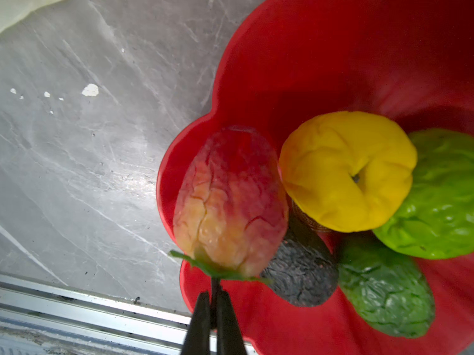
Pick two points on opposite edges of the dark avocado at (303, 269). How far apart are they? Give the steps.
Physical size ≈ 4.6 cm
Opposite edges: (288, 301), (319, 237)
Apparent size = sqrt((319 - 288)^2 + (301 - 237)^2) = 71 px
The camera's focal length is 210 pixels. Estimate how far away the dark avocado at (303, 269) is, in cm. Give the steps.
Depth = focal length * physical size / apparent size = 210 * 4.6 / 71 = 13.6 cm
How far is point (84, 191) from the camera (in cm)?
19.0
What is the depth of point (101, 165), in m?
0.18
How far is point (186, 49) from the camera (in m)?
0.15
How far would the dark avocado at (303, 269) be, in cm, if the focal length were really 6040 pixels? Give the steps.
Depth = focal length * physical size / apparent size = 6040 * 4.6 / 71 = 391.3 cm
